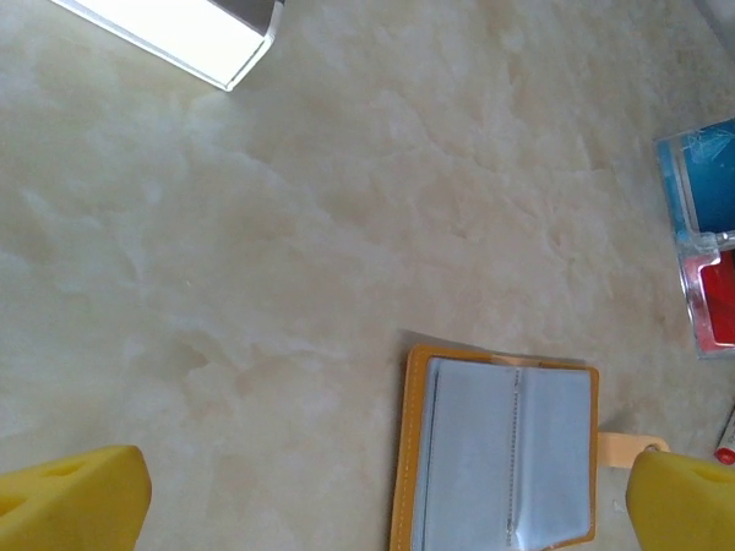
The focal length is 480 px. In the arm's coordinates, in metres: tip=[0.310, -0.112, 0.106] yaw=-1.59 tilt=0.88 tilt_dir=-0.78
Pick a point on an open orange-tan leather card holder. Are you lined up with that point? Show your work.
Open orange-tan leather card holder: at (502, 472)
Going straight down, the gripper lands at: (213, 424)
Offset right in the picture ≈ 0.143 m
Offset up in the picture ≈ -0.032 m
Picture right, in the arm's axes = (cos(yaw), sin(yaw)) = (cos(-1.59), sin(-1.59)) = (-0.019, -1.000)
Picture up, in the arm's axes = (-sin(yaw), cos(yaw)) = (1.000, -0.019)
Move = offset right × picture right + offset up × picture up = 0.143 × (-0.019, -1.000) + (-0.032) × (1.000, -0.019) = (-0.035, -0.142) m
Goal = tip + move = (0.310, -0.112) + (-0.035, -0.142) = (0.275, -0.254) m
Distance to move = √((-0.035)² + (-0.142)²) = 0.146 m
Lined up (within 0.02 m)? 0.146 ≥ 0.02, so no
